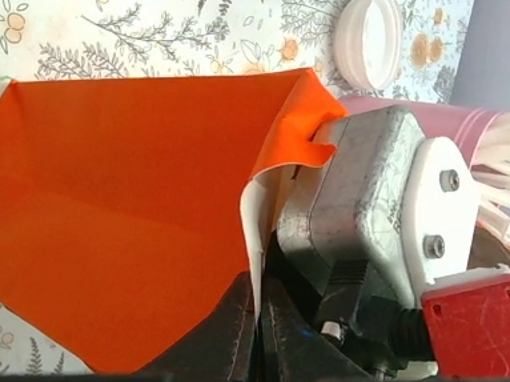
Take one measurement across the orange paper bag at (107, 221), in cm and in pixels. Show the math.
Real size: about 10.9 cm
Edge pixels: (41, 329), (196, 77)
Size in pixels = sqrt((196 - 41)^2 + (329 - 77)^2) = 296 px
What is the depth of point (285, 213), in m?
0.122
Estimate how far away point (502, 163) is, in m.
0.482
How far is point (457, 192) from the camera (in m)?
0.126
